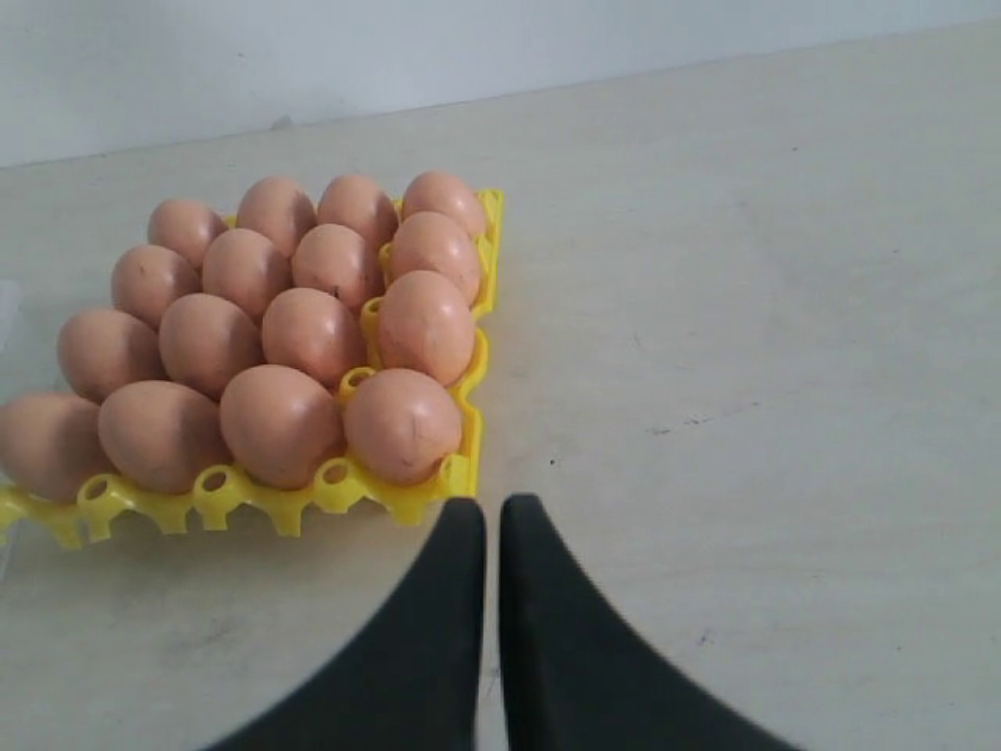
What would you say the width of the brown egg seen at 404,424 is?
Answer:
The brown egg seen at 404,424 is roughly 4 cm across.
How distant is the brown egg seen at 404,424 from the yellow tray seen at 415,498?
Answer:
The Euclidean distance from the yellow tray seen at 415,498 to the brown egg seen at 404,424 measures 3 cm.
What's the distance to the yellow tray seen at 415,498 from the camera position?
Answer:
In camera coordinates, the yellow tray seen at 415,498 has a depth of 29 cm.
